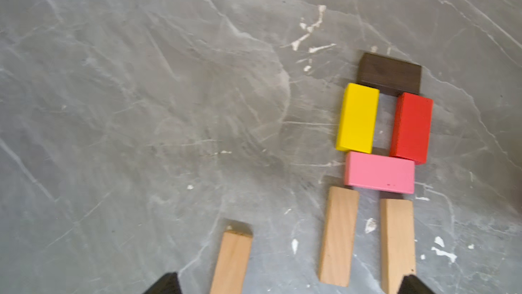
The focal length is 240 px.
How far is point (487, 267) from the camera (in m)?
0.221
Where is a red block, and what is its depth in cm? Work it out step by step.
Position in the image: (411, 126)
Edge pixels: (407, 159), (416, 95)
Apparent size = √((416 − 407)² + (159 − 95)²) = 65 px
Actual size ≈ 6.0 cm
Distance = focal length × actual size ÷ apparent size = 240 × 6.0 ÷ 65 = 22.2 cm
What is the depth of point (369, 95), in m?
0.229
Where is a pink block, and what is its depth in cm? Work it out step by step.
Position in the image: (379, 172)
Edge pixels: (345, 168), (414, 177)
Apparent size = √((414 − 345)² + (177 − 168)²) = 70 px
Actual size ≈ 6.4 cm
Distance = focal length × actual size ÷ apparent size = 240 × 6.4 ÷ 70 = 21.9 cm
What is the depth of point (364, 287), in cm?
21.2
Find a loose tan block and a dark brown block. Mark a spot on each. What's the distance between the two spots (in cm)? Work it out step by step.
Loose tan block: pixel (227, 283), depth ≈ 19.3 cm
Dark brown block: pixel (389, 74), depth ≈ 23.6 cm
Difference in the image plane ≈ 22.7 cm
Depth difference = 23.6 − 19.3 = 4.3 cm
Total distance = √(difference in the image plane² + depth difference²) = √(22.7² + 4.3²) = 23.1 cm
